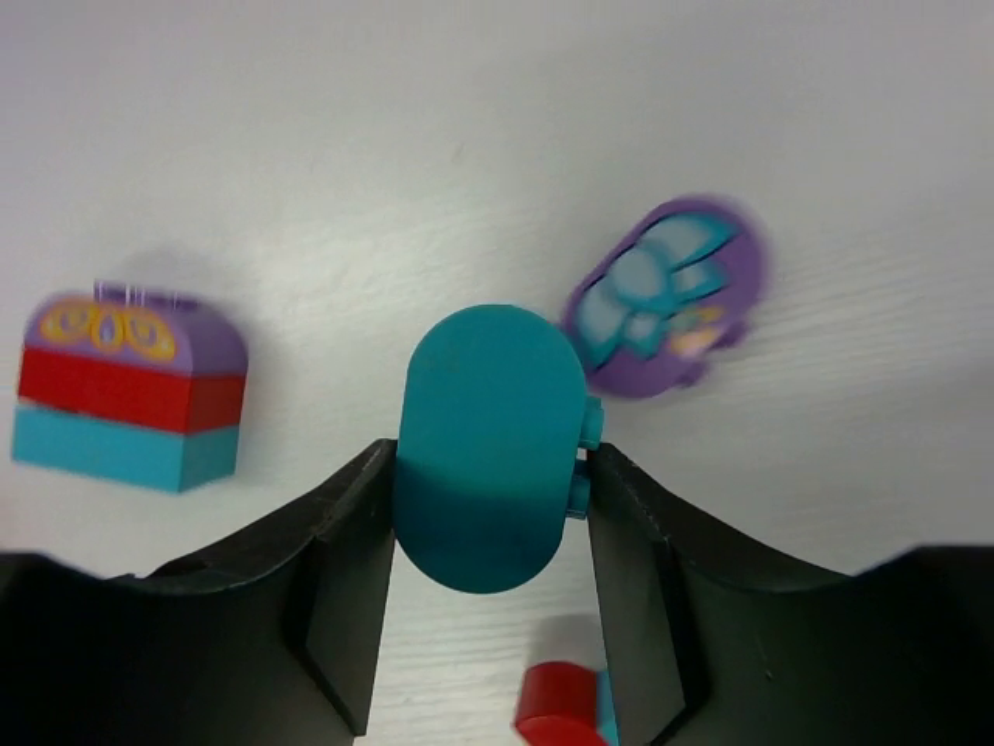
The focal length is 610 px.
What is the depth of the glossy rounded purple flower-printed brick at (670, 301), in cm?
16.6
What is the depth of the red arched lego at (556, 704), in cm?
19.3
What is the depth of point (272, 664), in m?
0.067
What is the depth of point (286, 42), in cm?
21.6
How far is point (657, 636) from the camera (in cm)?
7.7
